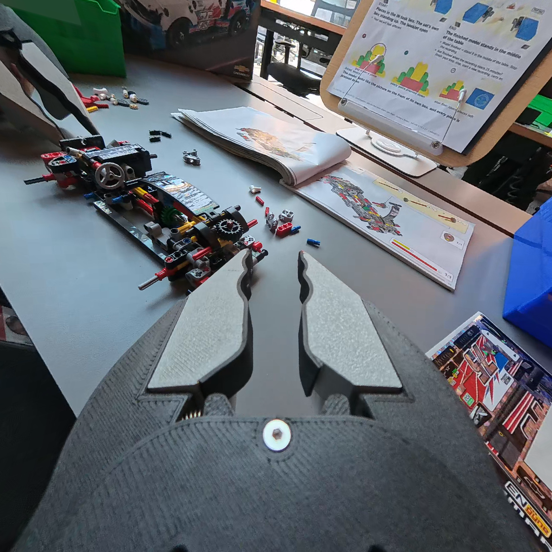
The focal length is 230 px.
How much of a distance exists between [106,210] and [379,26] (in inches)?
22.17

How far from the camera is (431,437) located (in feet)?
0.174

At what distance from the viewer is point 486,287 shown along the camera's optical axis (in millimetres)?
297

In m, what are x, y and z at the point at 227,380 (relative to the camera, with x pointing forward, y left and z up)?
(0.068, 0.014, -0.031)

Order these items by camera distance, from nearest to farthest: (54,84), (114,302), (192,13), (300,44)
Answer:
(114,302) → (54,84) → (192,13) → (300,44)

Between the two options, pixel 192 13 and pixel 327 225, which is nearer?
pixel 327 225

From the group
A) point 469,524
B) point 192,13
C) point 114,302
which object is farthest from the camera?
point 192,13

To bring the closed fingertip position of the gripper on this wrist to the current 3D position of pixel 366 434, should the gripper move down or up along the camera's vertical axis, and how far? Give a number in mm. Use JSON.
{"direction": "down", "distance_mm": 48}

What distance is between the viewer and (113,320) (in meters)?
0.170

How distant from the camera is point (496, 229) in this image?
43.0 centimetres

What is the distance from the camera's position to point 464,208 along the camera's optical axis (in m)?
0.447

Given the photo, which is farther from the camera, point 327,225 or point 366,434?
point 327,225

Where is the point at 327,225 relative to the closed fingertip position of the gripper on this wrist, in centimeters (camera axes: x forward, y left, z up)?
(15.4, -6.8, 5.2)

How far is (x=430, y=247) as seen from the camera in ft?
1.061

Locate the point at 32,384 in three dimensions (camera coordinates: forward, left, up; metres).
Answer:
(0.210, 0.221, -0.098)

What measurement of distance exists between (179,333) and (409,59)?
59.0 centimetres

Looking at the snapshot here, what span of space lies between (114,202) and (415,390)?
0.880 ft

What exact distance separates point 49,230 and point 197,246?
134 millimetres

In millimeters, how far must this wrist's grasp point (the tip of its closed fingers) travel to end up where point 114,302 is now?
132

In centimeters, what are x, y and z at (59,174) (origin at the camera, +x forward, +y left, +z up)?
(22.9, 21.5, 10.1)

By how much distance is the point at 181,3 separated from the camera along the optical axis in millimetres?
553

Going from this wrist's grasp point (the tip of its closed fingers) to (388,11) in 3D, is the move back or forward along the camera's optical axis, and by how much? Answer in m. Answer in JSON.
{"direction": "forward", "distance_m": 0.261}

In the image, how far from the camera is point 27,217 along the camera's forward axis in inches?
8.30

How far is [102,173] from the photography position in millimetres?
200

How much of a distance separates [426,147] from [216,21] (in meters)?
0.617

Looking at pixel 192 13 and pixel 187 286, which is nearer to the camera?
pixel 187 286

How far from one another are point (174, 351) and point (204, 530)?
44 mm
